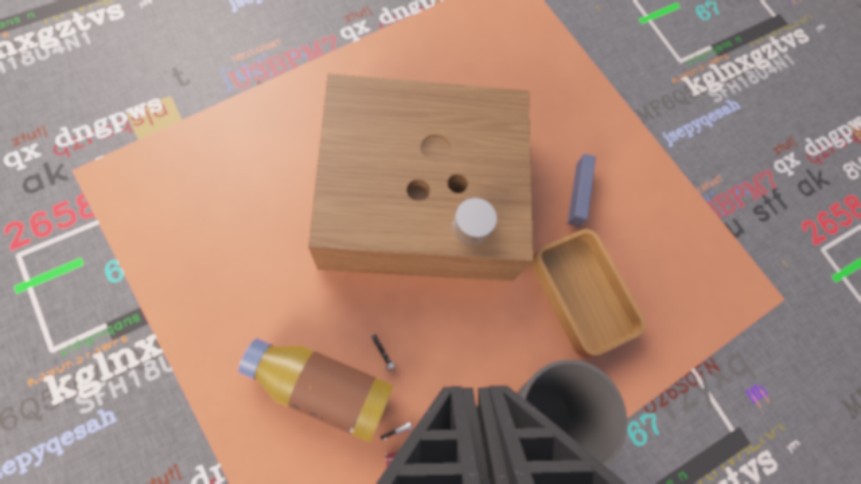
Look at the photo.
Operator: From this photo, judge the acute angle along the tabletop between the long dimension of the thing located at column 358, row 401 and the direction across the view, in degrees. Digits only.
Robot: 22
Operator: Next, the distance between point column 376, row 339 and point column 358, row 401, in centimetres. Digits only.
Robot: 7
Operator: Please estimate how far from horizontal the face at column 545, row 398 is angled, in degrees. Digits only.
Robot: 0
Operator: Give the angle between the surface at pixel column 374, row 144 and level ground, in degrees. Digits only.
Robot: 0
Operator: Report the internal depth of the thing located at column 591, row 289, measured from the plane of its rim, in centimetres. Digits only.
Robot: 2
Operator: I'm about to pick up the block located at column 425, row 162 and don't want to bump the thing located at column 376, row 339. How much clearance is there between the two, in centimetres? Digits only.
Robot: 5
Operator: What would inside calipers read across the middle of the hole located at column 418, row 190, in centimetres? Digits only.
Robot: 2
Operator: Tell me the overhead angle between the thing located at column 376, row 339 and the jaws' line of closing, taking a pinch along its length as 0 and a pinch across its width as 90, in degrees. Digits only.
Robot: 60
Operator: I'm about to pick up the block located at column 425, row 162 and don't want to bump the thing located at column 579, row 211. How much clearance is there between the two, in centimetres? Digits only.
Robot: 5
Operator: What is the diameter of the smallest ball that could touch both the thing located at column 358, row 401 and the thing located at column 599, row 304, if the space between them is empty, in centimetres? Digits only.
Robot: 16
